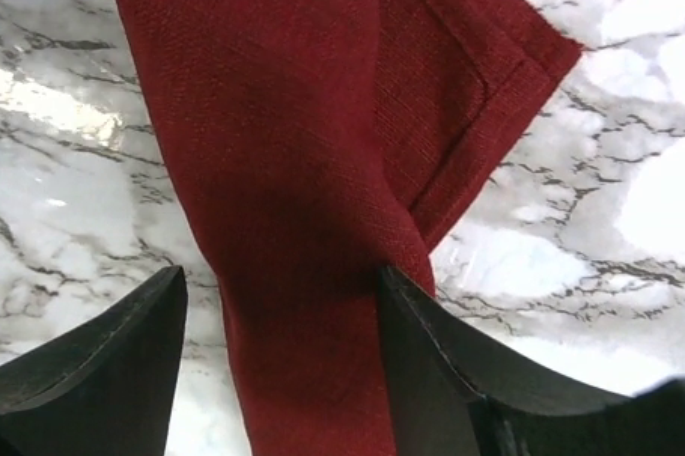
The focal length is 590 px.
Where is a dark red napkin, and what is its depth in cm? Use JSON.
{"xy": [340, 71], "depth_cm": 14.2}
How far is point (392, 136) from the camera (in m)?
0.163
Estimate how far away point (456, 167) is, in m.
0.166
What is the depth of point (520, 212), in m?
0.179
